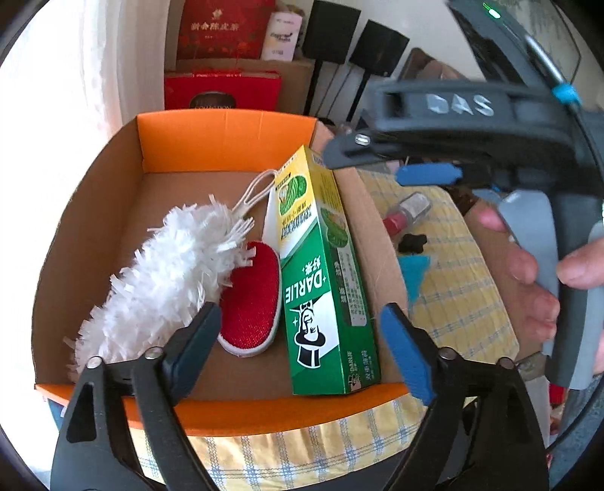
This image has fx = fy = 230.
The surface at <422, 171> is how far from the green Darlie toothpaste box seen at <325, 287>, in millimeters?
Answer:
approximately 121 millimeters
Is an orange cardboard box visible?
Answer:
yep
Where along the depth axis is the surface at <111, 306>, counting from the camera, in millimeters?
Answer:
approximately 115 millimeters
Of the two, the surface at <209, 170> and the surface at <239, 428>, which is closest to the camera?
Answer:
the surface at <239, 428>
